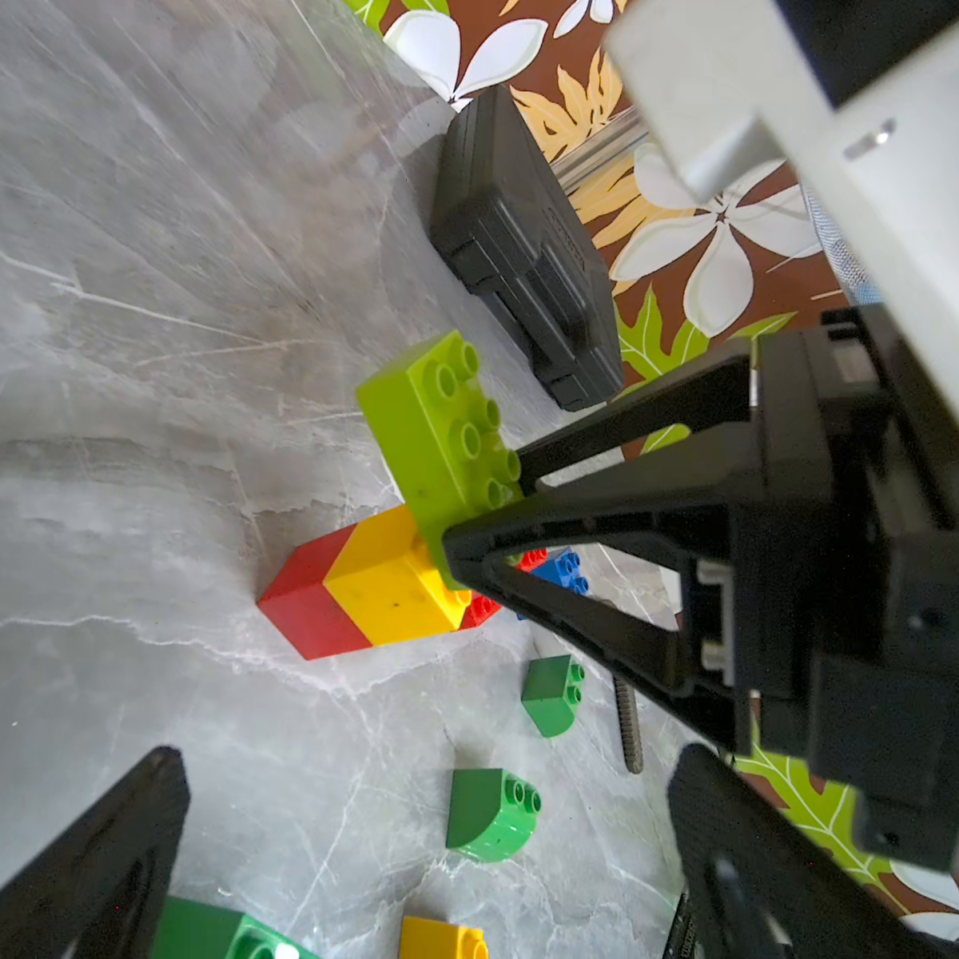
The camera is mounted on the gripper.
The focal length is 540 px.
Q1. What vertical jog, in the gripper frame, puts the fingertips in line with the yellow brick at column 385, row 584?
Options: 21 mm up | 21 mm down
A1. 21 mm down

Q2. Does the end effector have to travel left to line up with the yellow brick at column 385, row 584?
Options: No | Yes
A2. Yes

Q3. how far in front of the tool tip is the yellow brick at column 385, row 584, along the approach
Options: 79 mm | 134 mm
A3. 79 mm

